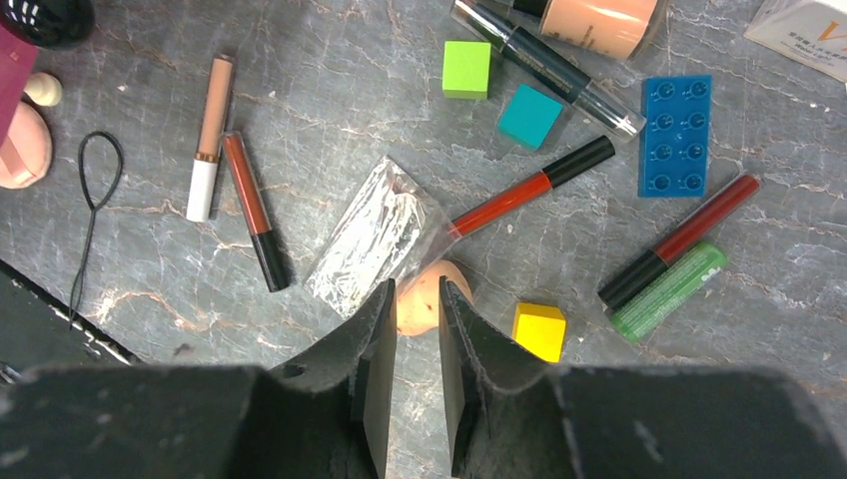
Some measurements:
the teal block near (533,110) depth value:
22.3 cm.
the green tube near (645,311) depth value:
23.7 cm.
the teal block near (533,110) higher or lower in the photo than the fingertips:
Higher.
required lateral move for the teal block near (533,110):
Right.
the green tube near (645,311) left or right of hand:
Right.
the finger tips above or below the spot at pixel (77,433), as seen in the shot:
Above.
